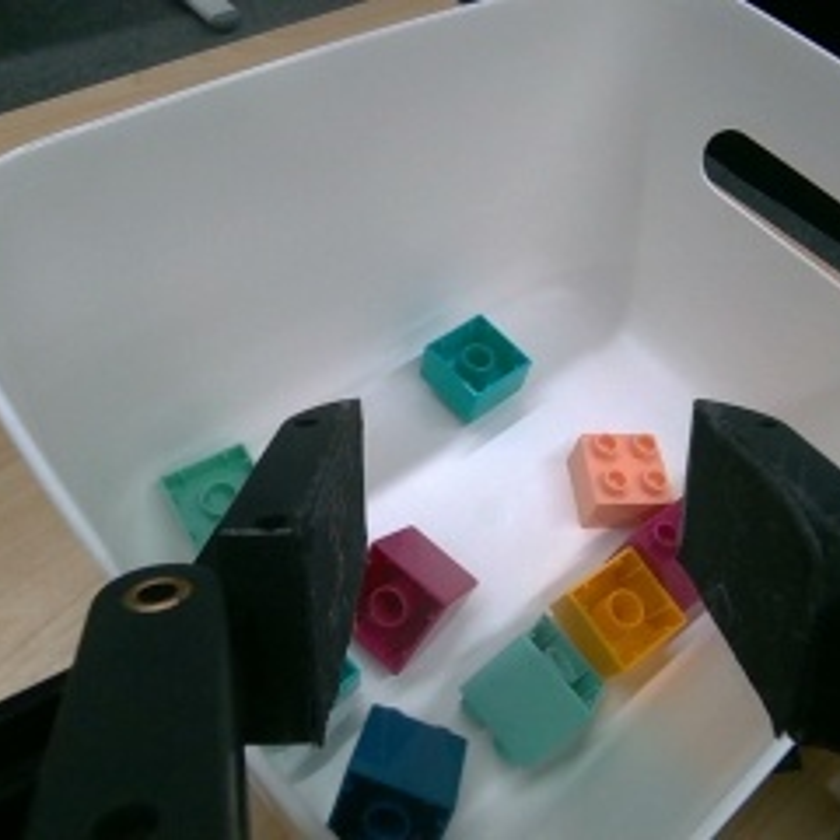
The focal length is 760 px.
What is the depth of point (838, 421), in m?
0.29
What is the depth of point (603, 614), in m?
0.25
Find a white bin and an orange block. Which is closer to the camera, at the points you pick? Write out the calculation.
White bin: pixel (208, 264), depth ≈ 21.7 cm
Orange block: pixel (617, 474), depth ≈ 28.5 cm
Compare the depths: 21.7 < 28.5
Answer: white bin
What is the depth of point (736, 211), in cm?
29.0
